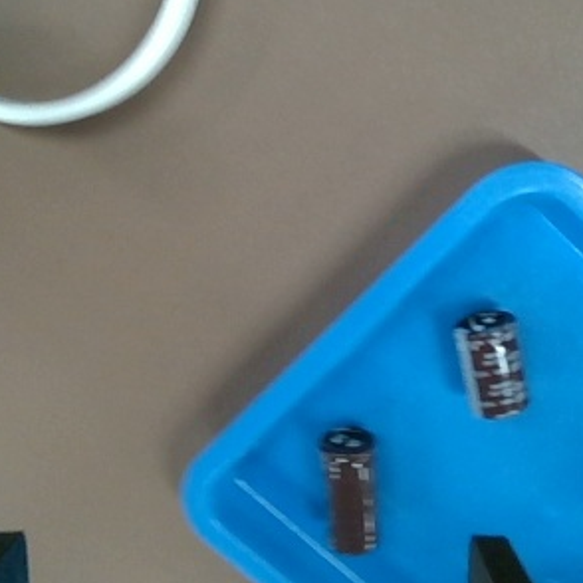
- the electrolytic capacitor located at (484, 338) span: 5.0 cm.
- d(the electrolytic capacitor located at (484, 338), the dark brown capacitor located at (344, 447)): 9.1 cm.
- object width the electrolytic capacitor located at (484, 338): 2.9 cm.
